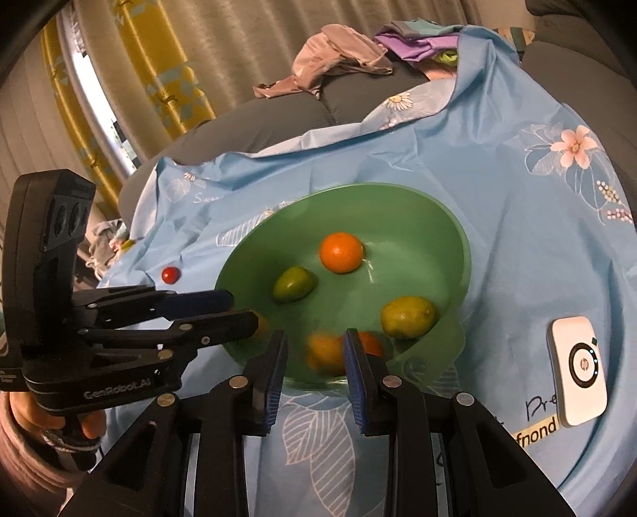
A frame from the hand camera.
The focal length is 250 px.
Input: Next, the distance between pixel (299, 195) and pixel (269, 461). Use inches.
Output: Straight line: 15.6 in.
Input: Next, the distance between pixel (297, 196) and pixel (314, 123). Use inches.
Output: Straight line: 10.1 in.
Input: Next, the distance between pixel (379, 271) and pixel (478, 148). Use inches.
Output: Straight line: 15.4 in.
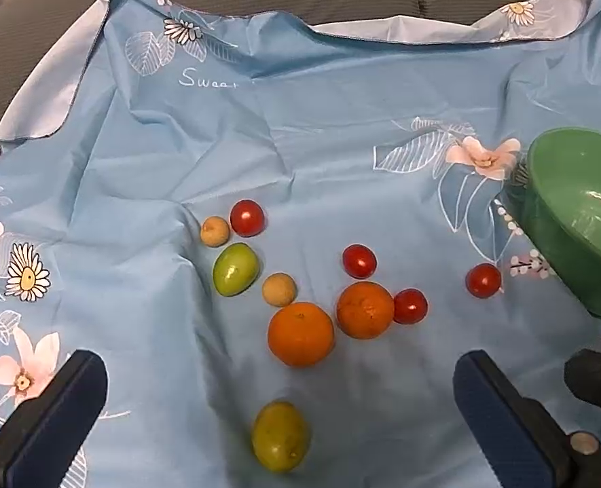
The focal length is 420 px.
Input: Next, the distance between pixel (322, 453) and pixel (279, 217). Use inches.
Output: Straight line: 8.7 in.
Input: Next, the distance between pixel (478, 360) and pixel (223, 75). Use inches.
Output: Straight line: 22.9 in.
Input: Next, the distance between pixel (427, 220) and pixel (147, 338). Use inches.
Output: Straight line: 10.7 in.
